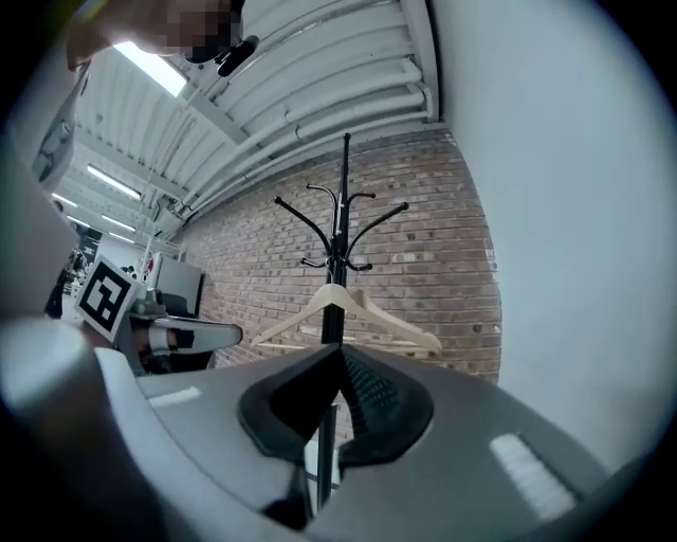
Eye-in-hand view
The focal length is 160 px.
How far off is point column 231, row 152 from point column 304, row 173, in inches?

about 30.3 inches

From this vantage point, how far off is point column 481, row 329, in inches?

about 21.6 inches

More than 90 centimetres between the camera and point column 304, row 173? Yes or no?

yes

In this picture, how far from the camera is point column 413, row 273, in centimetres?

about 73.5 centimetres

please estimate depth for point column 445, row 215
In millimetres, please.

about 732 millimetres

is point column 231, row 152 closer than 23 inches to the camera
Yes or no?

no

